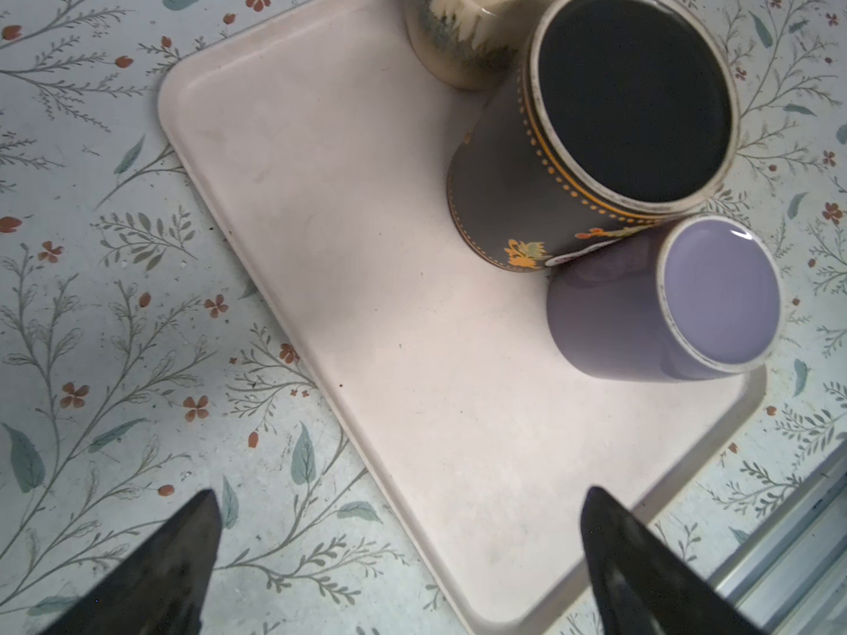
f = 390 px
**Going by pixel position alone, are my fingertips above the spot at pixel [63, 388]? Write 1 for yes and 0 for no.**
0

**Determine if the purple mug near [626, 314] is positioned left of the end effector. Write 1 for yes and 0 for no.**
0

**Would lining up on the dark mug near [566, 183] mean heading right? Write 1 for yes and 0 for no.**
1

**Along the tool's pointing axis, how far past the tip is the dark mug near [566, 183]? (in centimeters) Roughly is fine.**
10 cm

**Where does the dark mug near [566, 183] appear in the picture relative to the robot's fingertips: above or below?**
above

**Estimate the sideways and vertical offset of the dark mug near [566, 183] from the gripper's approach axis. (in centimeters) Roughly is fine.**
right 7 cm, up 5 cm

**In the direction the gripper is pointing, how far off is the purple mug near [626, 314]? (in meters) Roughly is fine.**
0.11 m

